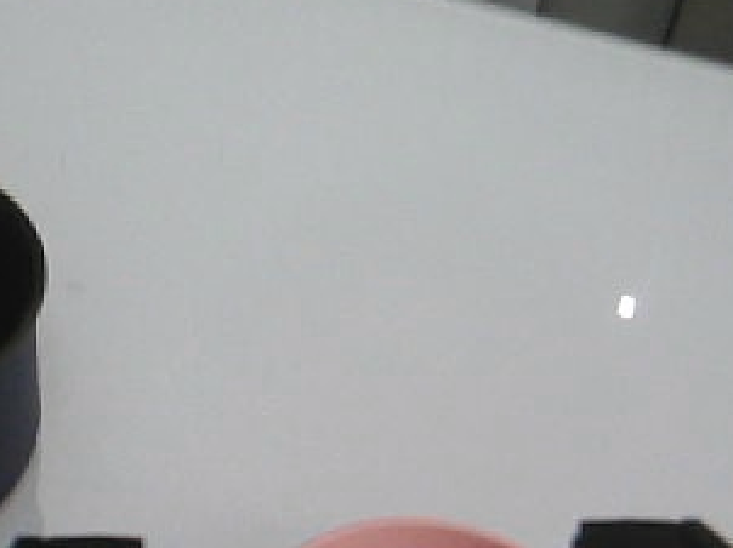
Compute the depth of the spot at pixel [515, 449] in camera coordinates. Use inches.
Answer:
About 20.8 in from the camera.
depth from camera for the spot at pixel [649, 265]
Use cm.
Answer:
Looks like 64.2 cm.
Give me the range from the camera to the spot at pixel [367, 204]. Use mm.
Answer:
657 mm from the camera.
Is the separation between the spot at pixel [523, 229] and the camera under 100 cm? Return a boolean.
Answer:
True
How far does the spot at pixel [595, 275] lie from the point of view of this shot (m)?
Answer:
Estimated at 0.631 m.
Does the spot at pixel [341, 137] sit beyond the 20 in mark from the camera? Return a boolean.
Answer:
True
